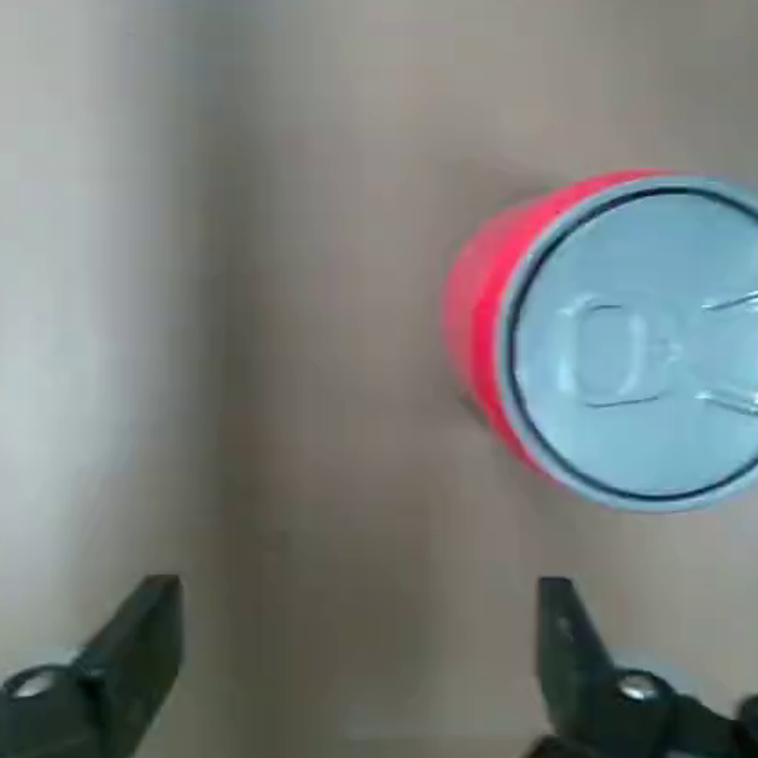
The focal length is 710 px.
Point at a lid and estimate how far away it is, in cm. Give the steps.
Position in the image: (664, 357)
Endpoints: (667, 179), (667, 509)
Apparent size = 509 - 179 = 330 px
Actual size ≈ 16.4 cm
Distance = focal length · actual size / apparent size = 710 · 16.4 / 330 = 35.3 cm
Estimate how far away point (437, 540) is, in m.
0.572
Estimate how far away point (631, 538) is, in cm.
57.5
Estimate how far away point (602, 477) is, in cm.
35.1
